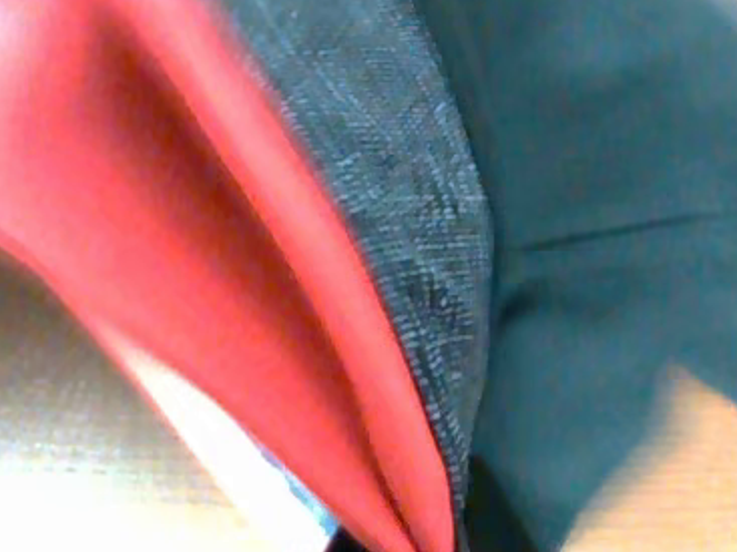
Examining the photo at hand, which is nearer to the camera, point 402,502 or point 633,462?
point 402,502

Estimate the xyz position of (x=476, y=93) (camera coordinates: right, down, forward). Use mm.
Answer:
(37, -62, 218)

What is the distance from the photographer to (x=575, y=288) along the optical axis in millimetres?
236

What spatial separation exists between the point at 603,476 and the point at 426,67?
0.162 metres

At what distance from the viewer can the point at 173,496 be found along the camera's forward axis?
0.554 feet

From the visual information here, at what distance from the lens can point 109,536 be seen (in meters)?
0.162

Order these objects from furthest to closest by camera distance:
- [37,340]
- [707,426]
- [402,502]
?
[707,426] → [37,340] → [402,502]

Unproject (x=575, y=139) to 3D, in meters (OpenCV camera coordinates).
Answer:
(0.077, -0.051, 0.238)

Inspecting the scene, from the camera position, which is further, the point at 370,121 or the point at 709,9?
the point at 709,9

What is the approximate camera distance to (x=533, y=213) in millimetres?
229

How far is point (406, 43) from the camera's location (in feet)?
0.658

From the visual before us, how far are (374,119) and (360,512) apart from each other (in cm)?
14.0

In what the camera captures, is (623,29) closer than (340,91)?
No

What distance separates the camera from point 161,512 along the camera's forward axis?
167 millimetres

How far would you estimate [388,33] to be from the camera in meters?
0.198

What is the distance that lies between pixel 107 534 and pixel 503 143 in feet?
0.543

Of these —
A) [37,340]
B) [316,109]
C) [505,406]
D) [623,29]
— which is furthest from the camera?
[623,29]

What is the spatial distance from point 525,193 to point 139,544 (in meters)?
0.159

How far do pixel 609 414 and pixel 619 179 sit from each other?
0.090 m

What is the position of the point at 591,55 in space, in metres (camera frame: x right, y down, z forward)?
(0.084, -0.083, 0.239)

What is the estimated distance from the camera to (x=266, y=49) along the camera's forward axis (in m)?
0.180

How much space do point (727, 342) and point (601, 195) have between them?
97 mm

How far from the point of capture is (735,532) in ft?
0.894
